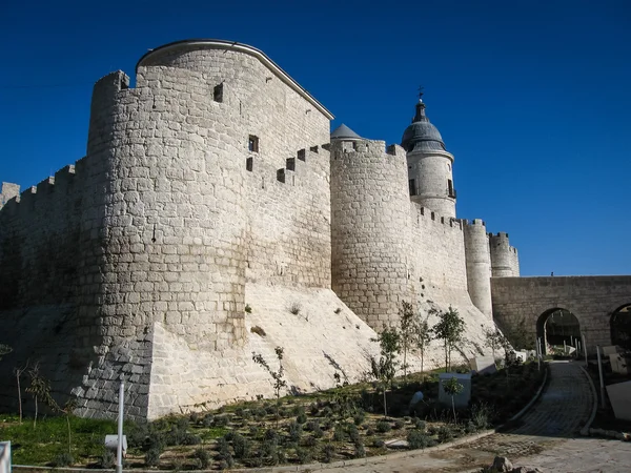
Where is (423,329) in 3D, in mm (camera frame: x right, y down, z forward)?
(3992, 3447, 18953)

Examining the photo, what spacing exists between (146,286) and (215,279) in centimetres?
140

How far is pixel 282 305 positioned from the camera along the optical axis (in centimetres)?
1583

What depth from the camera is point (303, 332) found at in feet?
49.6

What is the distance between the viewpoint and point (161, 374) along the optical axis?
955 centimetres

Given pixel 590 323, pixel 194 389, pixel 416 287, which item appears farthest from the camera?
pixel 590 323

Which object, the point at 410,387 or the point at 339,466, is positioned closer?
the point at 339,466

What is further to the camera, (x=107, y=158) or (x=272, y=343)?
(x=272, y=343)

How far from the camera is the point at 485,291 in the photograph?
32281 mm

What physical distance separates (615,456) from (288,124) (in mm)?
18099

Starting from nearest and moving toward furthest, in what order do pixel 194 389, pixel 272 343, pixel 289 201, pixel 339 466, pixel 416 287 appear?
pixel 339 466, pixel 194 389, pixel 272 343, pixel 289 201, pixel 416 287

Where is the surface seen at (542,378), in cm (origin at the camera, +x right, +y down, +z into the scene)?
(758, 476, 1711)

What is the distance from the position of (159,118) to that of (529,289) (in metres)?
29.2

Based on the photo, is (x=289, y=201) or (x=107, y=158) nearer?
(x=107, y=158)

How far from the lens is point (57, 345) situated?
1341cm

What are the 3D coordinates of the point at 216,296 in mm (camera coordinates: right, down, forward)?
(-2119, 1290, 10914)

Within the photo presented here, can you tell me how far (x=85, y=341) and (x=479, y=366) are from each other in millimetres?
14236

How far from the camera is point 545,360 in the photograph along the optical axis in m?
27.7

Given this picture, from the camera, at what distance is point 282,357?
1297 cm

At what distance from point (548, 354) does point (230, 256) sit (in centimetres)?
2771

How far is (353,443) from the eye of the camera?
27.5ft

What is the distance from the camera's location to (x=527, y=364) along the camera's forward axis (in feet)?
72.8

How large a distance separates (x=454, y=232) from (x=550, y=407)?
1911 centimetres
